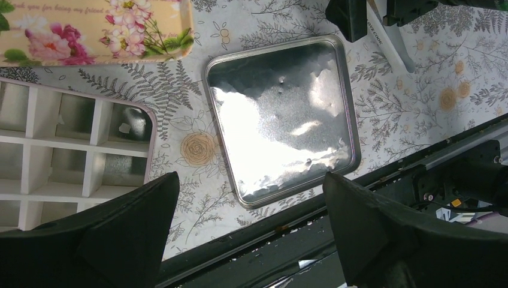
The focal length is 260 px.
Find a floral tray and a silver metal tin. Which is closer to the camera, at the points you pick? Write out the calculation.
Floral tray: at (69, 32), depth ~ 24.2 cm
Silver metal tin: at (277, 87), depth ~ 32.0 cm
Comparison: 24.2 < 32.0
Closer to the camera: floral tray
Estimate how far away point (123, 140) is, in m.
0.267
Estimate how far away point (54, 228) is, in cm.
6.7
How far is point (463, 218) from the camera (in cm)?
46.2
